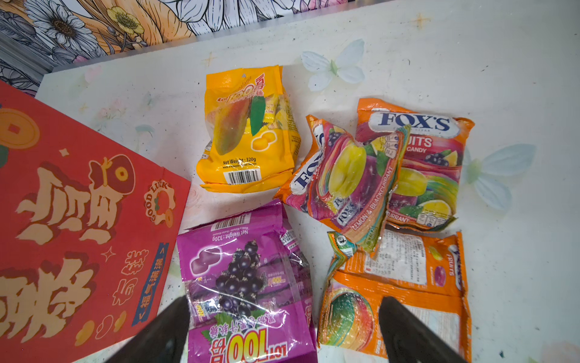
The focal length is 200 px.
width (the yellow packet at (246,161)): 4.5 inches.
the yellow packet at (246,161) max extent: 7.5 inches.
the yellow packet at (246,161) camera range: 10.0 inches.
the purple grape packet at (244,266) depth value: 8.9 inches.
